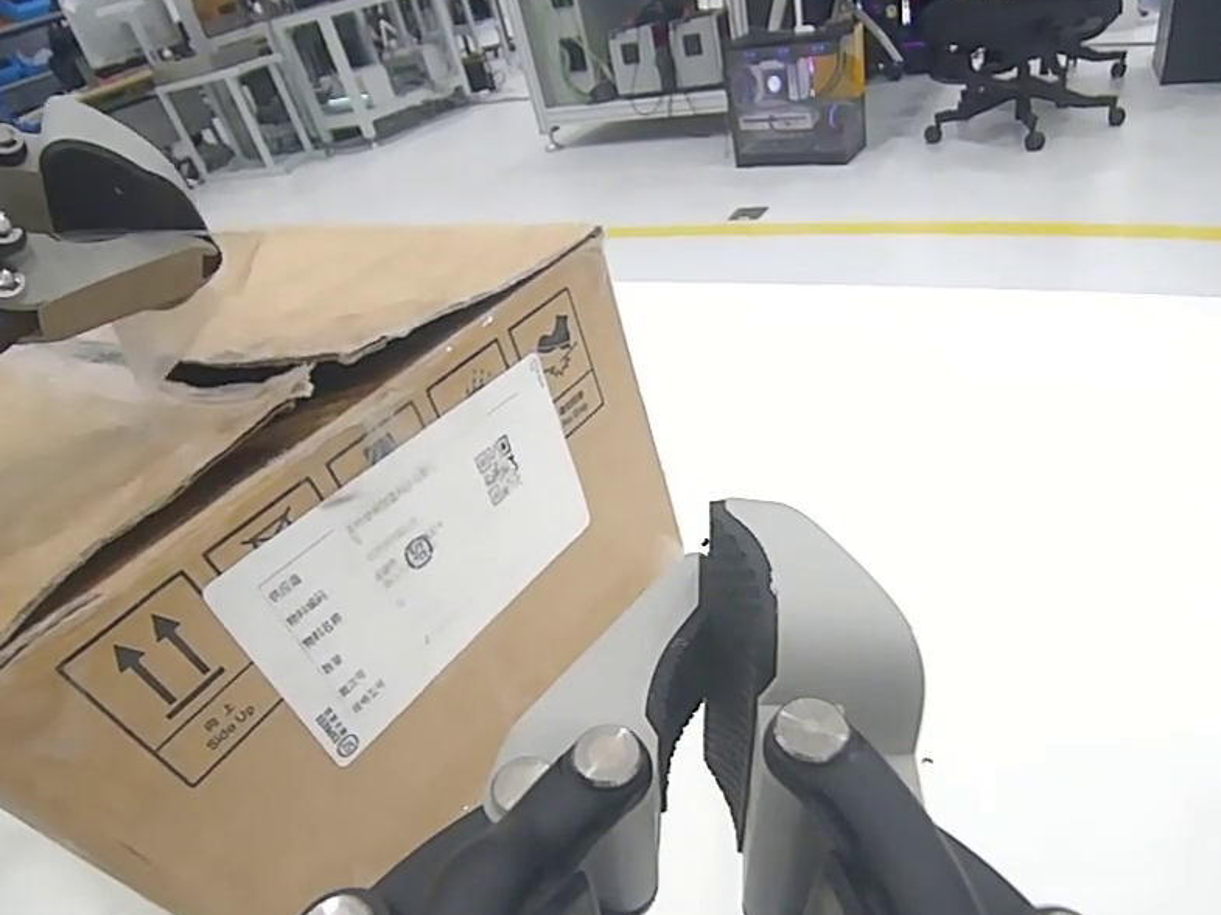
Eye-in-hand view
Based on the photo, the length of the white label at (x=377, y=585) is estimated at 12 cm.
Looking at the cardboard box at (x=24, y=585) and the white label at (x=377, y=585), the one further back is the white label.
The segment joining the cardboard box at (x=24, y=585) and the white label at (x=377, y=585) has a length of 8 cm.
